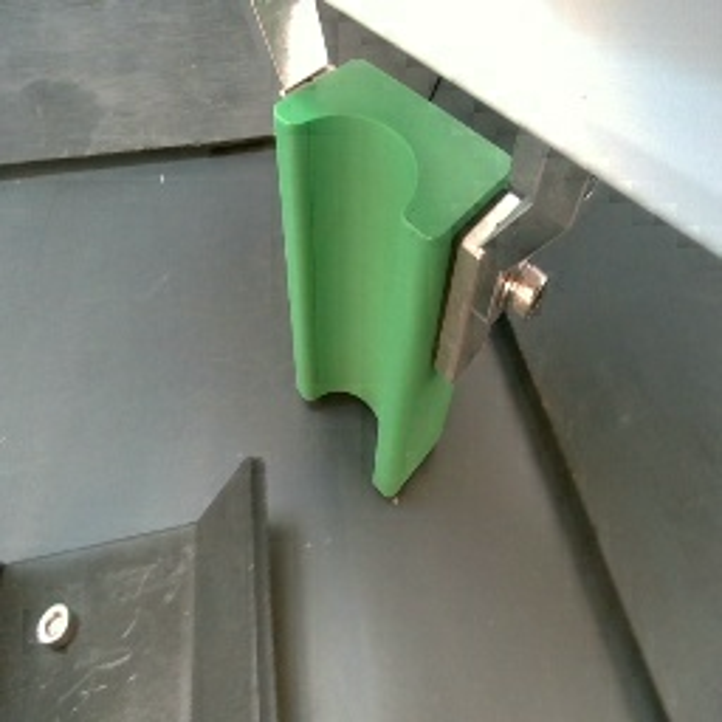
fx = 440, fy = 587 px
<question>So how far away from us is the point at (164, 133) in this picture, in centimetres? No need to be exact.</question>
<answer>About 29 cm</answer>
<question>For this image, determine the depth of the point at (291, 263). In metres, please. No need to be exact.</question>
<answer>About 0.16 m</answer>
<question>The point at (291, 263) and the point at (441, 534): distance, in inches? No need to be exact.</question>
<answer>About 4 in</answer>
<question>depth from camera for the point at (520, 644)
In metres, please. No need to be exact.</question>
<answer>About 0.16 m</answer>
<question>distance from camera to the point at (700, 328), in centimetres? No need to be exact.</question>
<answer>About 16 cm</answer>
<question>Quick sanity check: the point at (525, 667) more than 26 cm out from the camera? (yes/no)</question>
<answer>No</answer>
